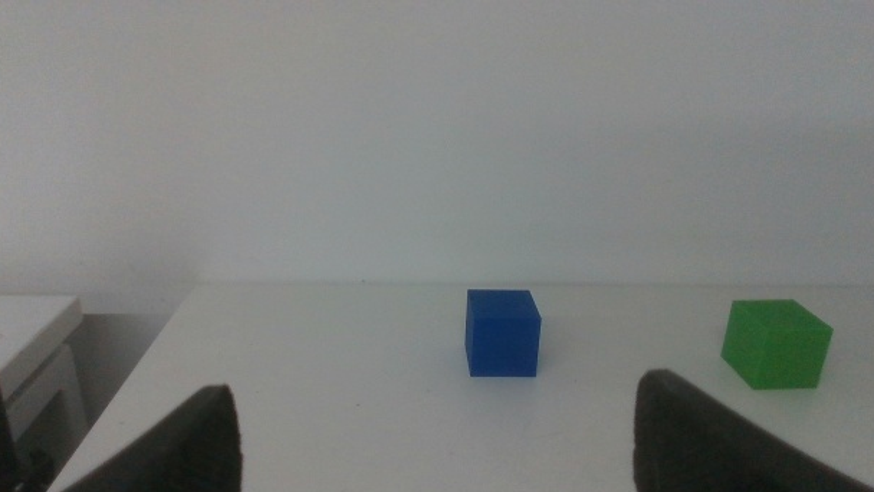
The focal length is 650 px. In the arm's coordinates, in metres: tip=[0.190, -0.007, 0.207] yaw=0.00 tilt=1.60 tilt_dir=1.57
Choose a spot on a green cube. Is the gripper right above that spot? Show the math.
Green cube: pixel (776, 337)
Spot straight below the gripper: below the picture
Offset right in the picture ~ 0.252 m
Offset up in the picture ~ 0.315 m
Picture right, in the arm's axes = (cos(yaw), sin(yaw)) = (cos(0.00), sin(0.00)) = (1.000, 0.000)
Picture up, in the arm's axes = (-sin(yaw), cos(yaw)) = (0.000, 1.000)
Move = offset right * picture right + offset up * picture up = 0.252 * (1.000, 0.000) + 0.315 * (0.000, 1.000) = (0.252, 0.315) m
New position = tip + move = (0.190, -0.007) + (0.252, 0.315) = (0.442, 0.308) m
Length of the move = sqrt(0.252**2 + 0.315**2) = 0.403 m
Lined up (within 0.02 m)? 0.403 >= 0.02, so no
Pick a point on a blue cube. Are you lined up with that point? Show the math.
Blue cube: pixel (502, 315)
Spot straight below the gripper: below the picture
Offset right in the picture ~ 0.058 m
Offset up in the picture ~ 0.338 m
Picture right, in the arm's axes = (cos(yaw), sin(yaw)) = (cos(0.00), sin(0.00)) = (1.000, 0.000)
Picture up, in the arm's axes = (-sin(yaw), cos(yaw)) = (0.000, 1.000)
Move = offset right * picture right + offset up * picture up = 0.058 * (1.000, 0.000) + 0.338 * (0.000, 1.000) = (0.058, 0.338) m
New position = tip + move = (0.190, -0.007) + (0.058, 0.338) = (0.248, 0.331) m
Length of the move = sqrt(0.058**2 + 0.338**2) = 0.343 m
Lined up (within 0.02 m)? 0.343 >= 0.02, so no
